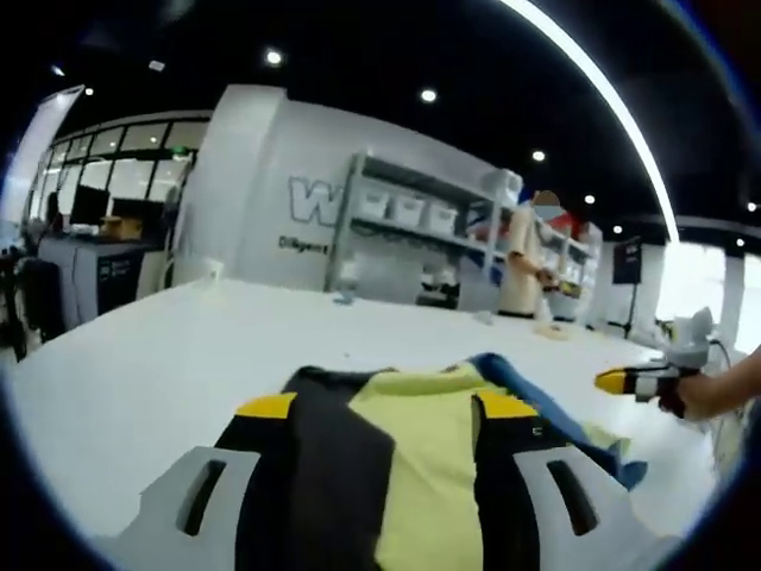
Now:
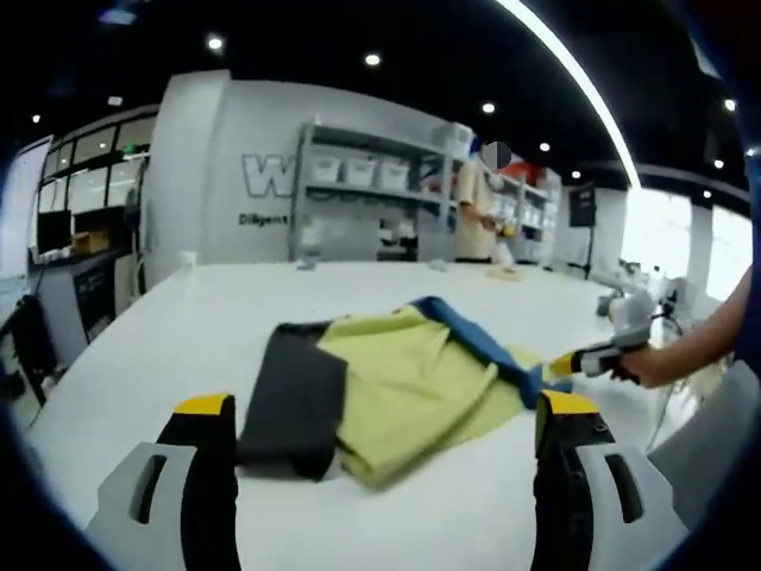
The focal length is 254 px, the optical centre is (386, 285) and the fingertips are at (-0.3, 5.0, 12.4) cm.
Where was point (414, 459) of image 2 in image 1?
out of view
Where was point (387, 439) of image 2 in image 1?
[438, 553]
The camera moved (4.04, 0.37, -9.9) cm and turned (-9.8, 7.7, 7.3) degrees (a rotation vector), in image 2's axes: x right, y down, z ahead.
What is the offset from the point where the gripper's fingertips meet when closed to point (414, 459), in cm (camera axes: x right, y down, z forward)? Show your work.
Same point in image 1: out of view, so can't triangulate
Depth ≈ 19.0 cm
Right of the camera ≈ 2.5 cm
Down from the camera ≈ 15.8 cm
Offset = (right, down, depth) − fingertips = (2.5, 15.8, 19.0) − (-0.3, 5.0, 12.4) = (2.8, 10.8, 6.6) cm
Is that point where the fingertips would close? no
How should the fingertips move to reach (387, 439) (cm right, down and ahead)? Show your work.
Same point in image 1: (438, 553)
Lens distortion: too large to triangulate
Depth ≈ 20.4 cm
Right of the camera ≈ 0.1 cm
Down from the camera ≈ 14.3 cm
Offset = (right, down, depth) − fingertips = (0.1, 14.3, 20.4) − (-0.3, 5.0, 12.4) = (0.4, 9.3, 8.0) cm
Is that point where the fingertips would close? no
